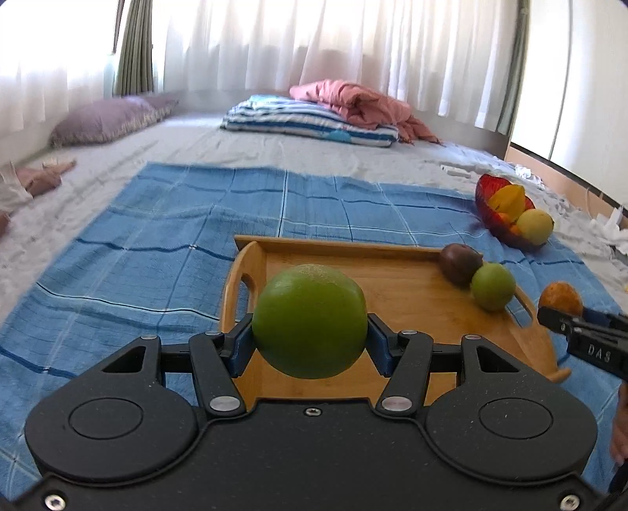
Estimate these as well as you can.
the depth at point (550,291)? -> about 0.205 metres
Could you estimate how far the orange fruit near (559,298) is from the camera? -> about 0.191 metres
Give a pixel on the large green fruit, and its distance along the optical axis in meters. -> (309,319), 0.118 metres
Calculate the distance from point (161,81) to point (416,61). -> about 1.475 metres
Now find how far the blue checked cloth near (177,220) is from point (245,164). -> about 0.344 metres
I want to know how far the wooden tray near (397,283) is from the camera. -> about 0.357 metres
